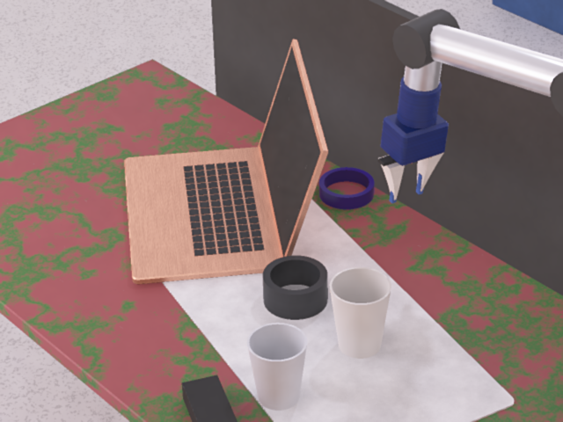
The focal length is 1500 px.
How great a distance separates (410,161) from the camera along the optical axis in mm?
2156

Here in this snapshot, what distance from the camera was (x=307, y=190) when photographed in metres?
2.28

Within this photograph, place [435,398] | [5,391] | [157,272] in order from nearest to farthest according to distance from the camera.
[435,398], [157,272], [5,391]

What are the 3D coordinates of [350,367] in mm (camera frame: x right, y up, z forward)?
(99, -226, 2162)

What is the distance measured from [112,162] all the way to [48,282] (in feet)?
1.15

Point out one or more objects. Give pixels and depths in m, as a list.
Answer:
- laptop (229,194): 2.512 m
- cup (277,364): 2.027 m

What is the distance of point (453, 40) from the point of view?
2.01 metres

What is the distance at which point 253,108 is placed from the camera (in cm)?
302.8

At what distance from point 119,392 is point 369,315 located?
0.37 m

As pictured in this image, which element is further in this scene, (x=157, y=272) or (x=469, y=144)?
(x=469, y=144)

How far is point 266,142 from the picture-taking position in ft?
8.45

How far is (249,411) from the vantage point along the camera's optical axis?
209.3cm

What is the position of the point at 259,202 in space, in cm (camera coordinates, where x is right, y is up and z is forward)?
(-3.7, 1.4, 249.2)

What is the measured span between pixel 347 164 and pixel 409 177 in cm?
17.2

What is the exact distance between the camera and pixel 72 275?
92.98 inches

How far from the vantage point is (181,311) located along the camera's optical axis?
228.1 centimetres

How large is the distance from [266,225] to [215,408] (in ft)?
1.51

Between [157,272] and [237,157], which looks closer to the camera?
[157,272]
